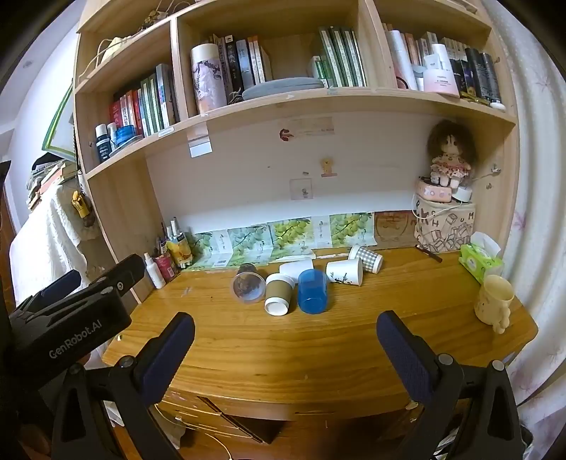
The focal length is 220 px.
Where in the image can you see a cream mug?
[494, 303]

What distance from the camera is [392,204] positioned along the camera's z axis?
662 mm

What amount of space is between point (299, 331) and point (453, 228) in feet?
1.811

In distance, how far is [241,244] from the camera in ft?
2.588

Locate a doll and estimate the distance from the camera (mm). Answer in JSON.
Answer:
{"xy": [449, 156], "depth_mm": 477}

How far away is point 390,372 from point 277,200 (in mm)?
581

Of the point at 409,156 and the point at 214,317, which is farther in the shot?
the point at 409,156

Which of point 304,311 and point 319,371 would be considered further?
point 304,311

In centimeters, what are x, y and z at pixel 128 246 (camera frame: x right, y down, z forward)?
(-50.6, -1.0, 56.7)

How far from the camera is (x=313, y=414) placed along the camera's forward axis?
0.328 metres

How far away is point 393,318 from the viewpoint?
0.314 feet

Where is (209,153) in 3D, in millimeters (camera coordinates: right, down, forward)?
(-252, -314, 634)

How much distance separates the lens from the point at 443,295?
0.428 meters

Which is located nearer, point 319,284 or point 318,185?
point 319,284

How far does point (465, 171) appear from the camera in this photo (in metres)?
0.450

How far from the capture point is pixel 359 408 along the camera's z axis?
11.78 inches

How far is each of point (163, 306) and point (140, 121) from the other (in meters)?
0.565

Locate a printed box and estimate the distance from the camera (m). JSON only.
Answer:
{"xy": [446, 226], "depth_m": 0.530}

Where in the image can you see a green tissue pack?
[479,264]

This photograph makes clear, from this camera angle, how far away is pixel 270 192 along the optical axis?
2.256 feet

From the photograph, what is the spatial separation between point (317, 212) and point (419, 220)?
350 mm
